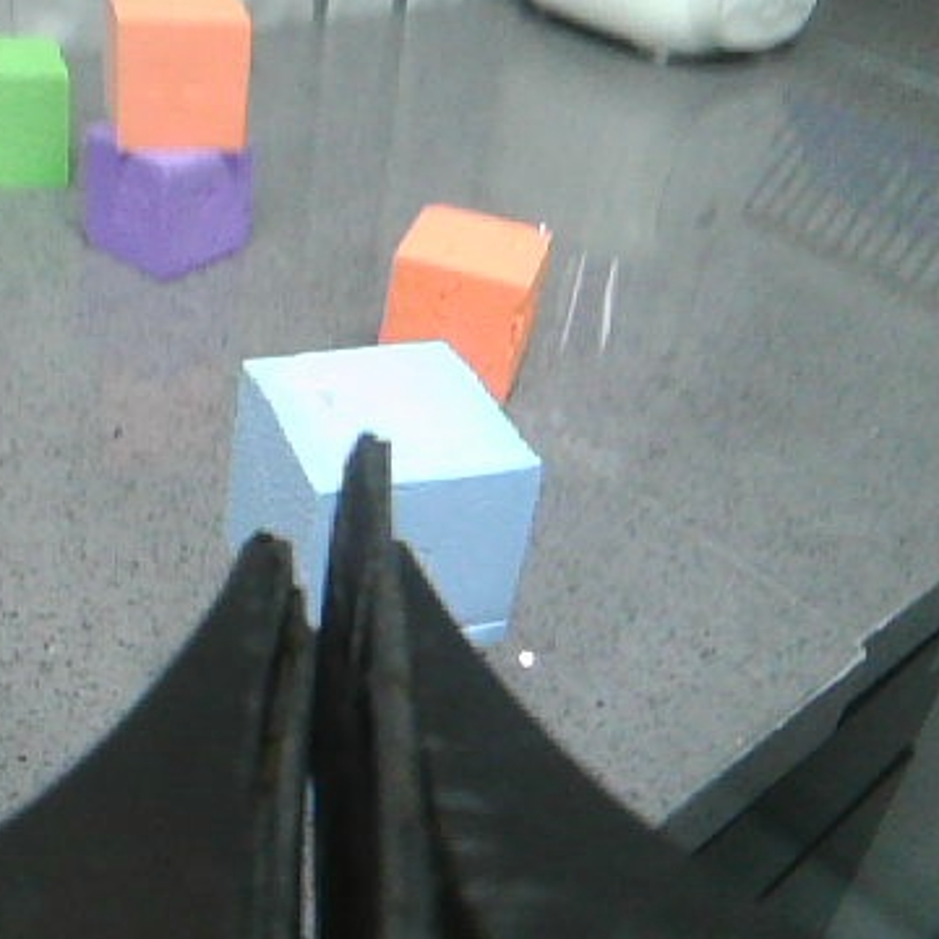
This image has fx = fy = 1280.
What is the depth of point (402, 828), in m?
0.08
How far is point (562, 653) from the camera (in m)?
0.43
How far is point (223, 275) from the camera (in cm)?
62.8
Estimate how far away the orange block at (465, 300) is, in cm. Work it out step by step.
True size ≈ 6.1 cm
Opposite edges: (391, 284), (534, 315)
Apparent size = √((534 - 391)² + (315 - 284)²) = 146 px
Distance = focal length · true size / apparent size = 1280 · 6.1 / 146 = 53.5 cm
